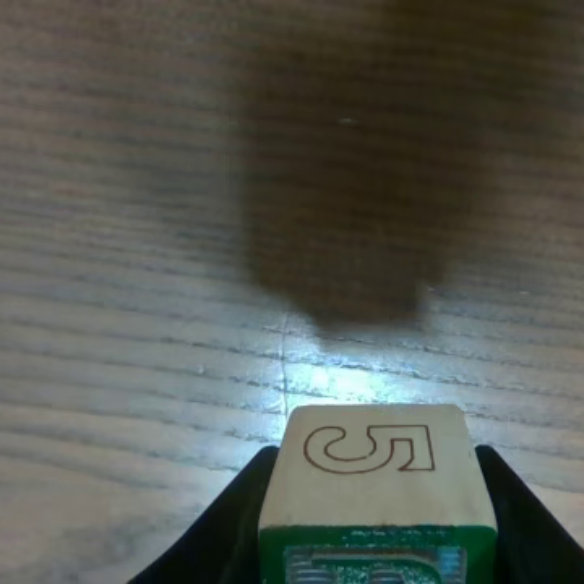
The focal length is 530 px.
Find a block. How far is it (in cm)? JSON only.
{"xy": [375, 518], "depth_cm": 6.8}
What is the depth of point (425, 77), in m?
0.11
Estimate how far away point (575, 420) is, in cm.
13.8
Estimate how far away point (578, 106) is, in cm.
11.5
